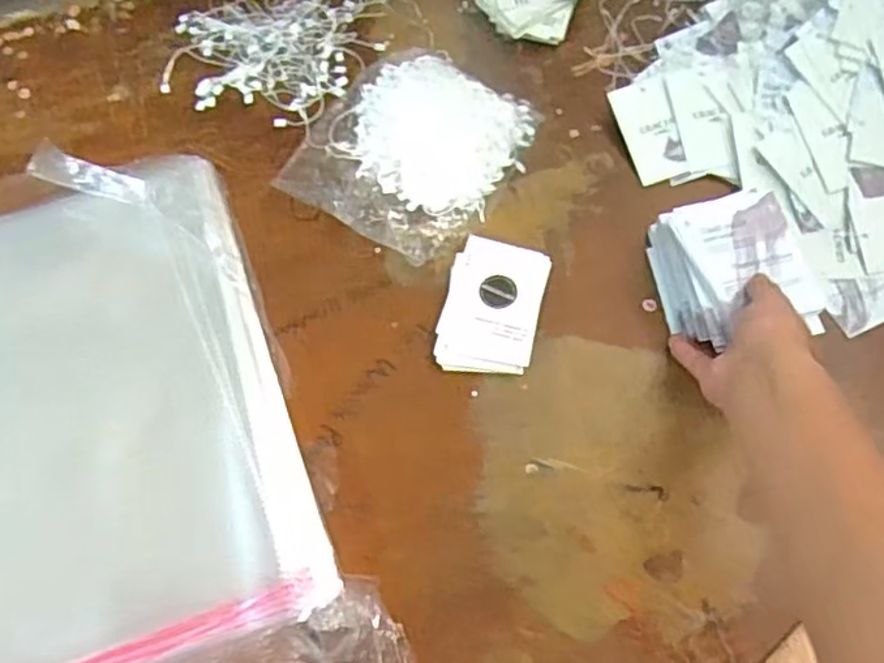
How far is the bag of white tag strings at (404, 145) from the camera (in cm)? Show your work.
Opposite edges: (315, 121), (483, 217)
Physical span ≈ 16.6 cm
Span in pixels = √((483 - 315)² + (217 - 121)²) = 193 px
Focal length ≈ 750 px
Depth = focal length × physical span / span in pixels = 750 × 16.6 / 193 = 64.5 cm
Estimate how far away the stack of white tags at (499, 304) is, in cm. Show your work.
Opposite edges: (505, 242), (474, 372)
Physical span ≈ 10.4 cm
Span in pixels = √((505 - 474)² + (372 - 242)²) = 134 px
Depth = focal length × physical span / span in pixels = 750 × 10.4 / 134 = 58.2 cm
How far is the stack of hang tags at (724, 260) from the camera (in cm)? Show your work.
Opposite edges: (658, 295), (798, 243)
Physical span ≈ 11.1 cm
Span in pixels = √((798 - 658)² + (295 - 243)²) = 149 px
Depth = focal length × physical span / span in pixels = 750 × 11.1 / 149 = 55.9 cm
